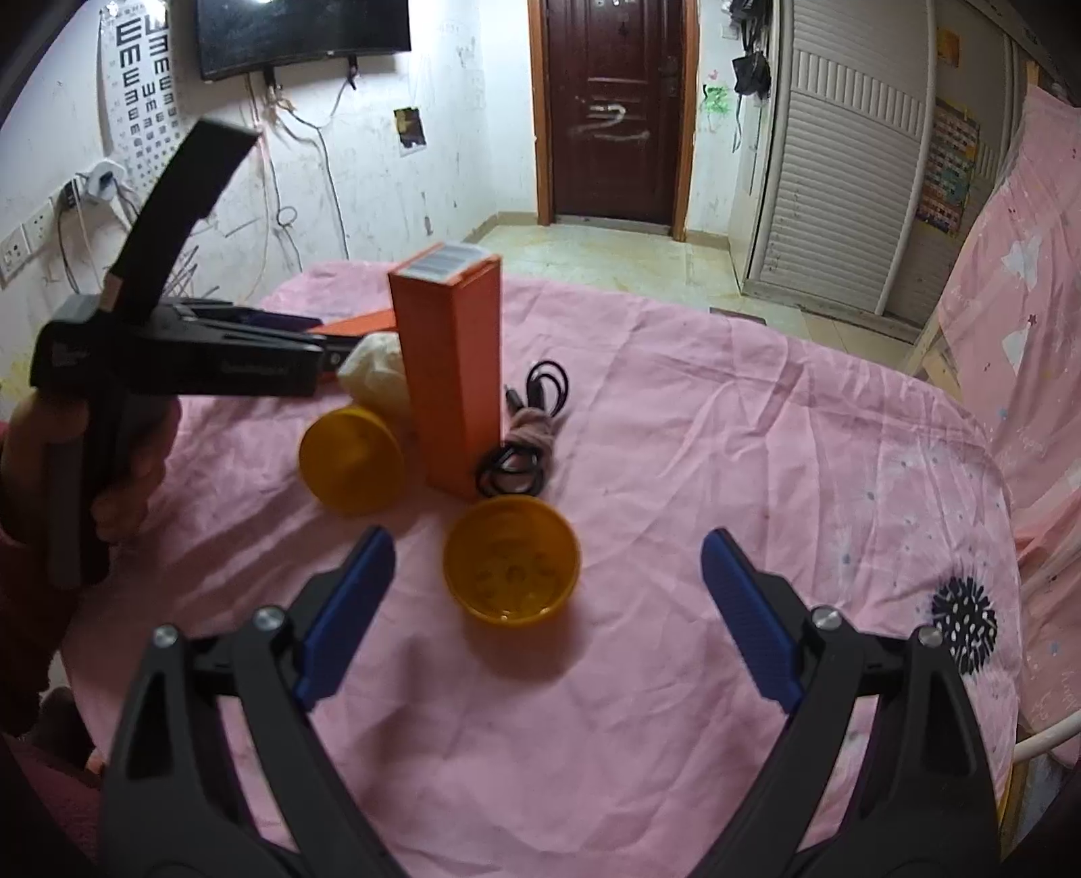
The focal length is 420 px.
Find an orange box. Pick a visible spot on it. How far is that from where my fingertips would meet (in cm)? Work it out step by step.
Where the fingertips would meet: at (551, 540), depth ≈ 12.9 cm
Orange box: at (448, 291), depth ≈ 9.6 cm
Ahead = object depth - fingertip depth = 9.6 - 12.9 = -3.3 cm
Right of the fingertips ≈ -2.5 cm
Down from the fingertips ≈ -6.9 cm
Distance = √(ahead² + right² + down²) = √((-3.3)² + (-2.5)² + (-6.9)²) = 8.0 cm
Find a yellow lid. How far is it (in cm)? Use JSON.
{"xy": [512, 559], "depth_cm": 13.9}
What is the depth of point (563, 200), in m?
2.335
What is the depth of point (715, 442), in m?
0.175
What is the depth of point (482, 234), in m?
2.338
